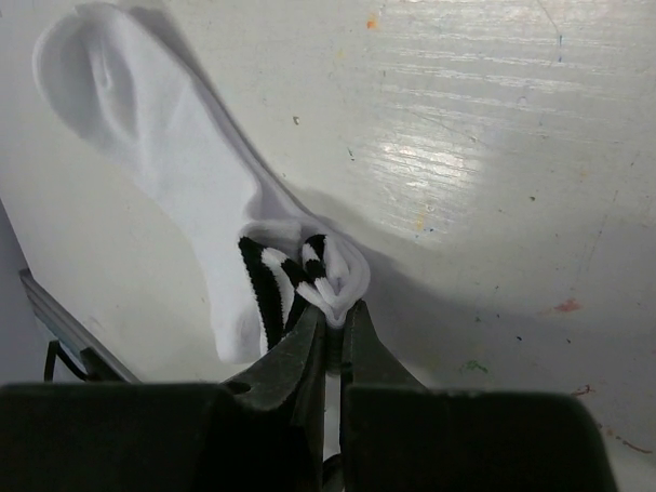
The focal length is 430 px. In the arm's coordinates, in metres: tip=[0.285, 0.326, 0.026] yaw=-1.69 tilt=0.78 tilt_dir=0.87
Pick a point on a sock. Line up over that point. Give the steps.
Sock: pixel (116, 85)
Spot straight below the gripper: (363, 293)
Gap right in the picture ≈ -0.128 m
Gap up in the picture ≈ 0.067 m
Picture right, in the arm's axes = (cos(yaw), sin(yaw)) = (cos(-1.69), sin(-1.69)) = (-0.119, -0.993)
Picture up, in the arm's axes = (-sin(yaw), cos(yaw)) = (0.993, -0.119)
Move = gap right × picture right + gap up × picture up = -0.128 × (-0.119, -0.993) + 0.067 × (0.993, -0.119) = (0.082, 0.119) m
New position = tip + move = (0.285, 0.326) + (0.082, 0.119) = (0.367, 0.445) m
Distance to move = √(0.082² + 0.119²) = 0.145 m
Lined up before the move (within 0.02 m)? 0.145 ≥ 0.02, so no
